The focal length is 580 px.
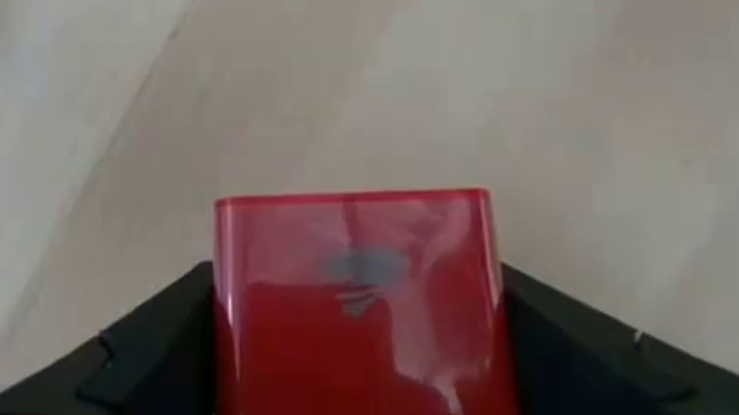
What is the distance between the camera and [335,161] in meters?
0.146

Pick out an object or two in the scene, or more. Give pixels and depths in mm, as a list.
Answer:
- small red block (356,338): 81 mm

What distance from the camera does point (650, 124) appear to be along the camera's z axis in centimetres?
14.7

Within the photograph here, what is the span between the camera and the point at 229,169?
145 mm

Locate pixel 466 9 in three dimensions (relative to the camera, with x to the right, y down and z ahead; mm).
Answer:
(23, -48, 144)

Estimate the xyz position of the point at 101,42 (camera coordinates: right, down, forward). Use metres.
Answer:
(-0.069, -0.043, 0.142)

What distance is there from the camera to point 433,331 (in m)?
0.083

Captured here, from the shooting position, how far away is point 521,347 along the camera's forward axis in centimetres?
9.0

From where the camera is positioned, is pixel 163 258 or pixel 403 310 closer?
pixel 403 310

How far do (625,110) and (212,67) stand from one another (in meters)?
0.102

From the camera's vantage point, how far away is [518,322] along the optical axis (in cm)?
9.1

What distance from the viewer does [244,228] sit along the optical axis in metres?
0.084

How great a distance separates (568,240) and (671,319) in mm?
31

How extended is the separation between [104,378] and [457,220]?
0.167 ft

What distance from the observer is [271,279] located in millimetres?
82

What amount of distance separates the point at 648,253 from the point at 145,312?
121 mm
